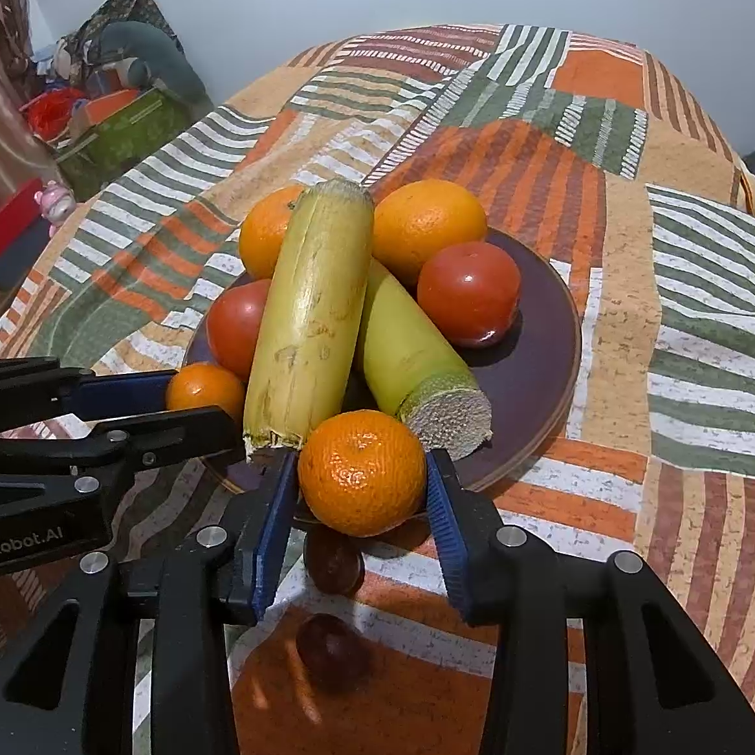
Pushing the dark purple round plate at (528, 372) to the orange at (363, 462) moves it, in depth from the camera, closer
In the photo, the dark purple round plate at (528, 372) appears, relative to the orange at (363, 462), more to the right.
